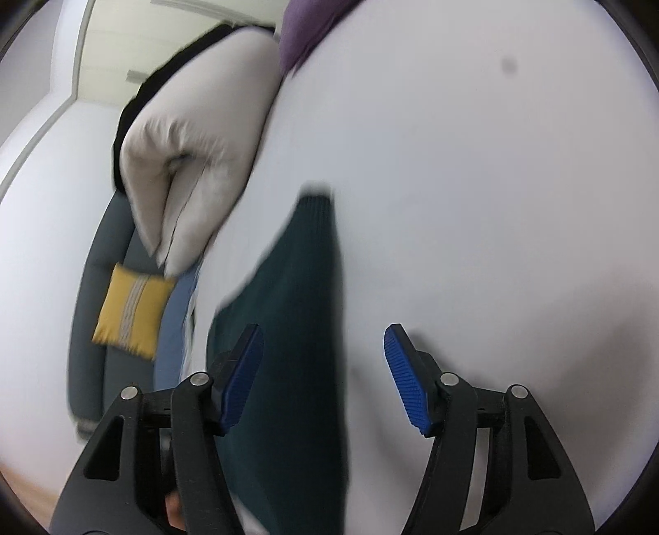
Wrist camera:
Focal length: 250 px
Give me the depth of the point at (210, 249).
[A] 28 centimeters [B] 70 centimeters [C] 44 centimeters [D] 111 centimeters
-> [B]
Could you estimate how far the point at (369, 236) is from the camera?
[A] 65 centimeters [B] 19 centimeters [C] 119 centimeters [D] 35 centimeters
-> [B]
Of the point at (340, 175) and the point at (386, 322), which sits deeper in the scene?
[A] the point at (386, 322) [B] the point at (340, 175)
-> [B]
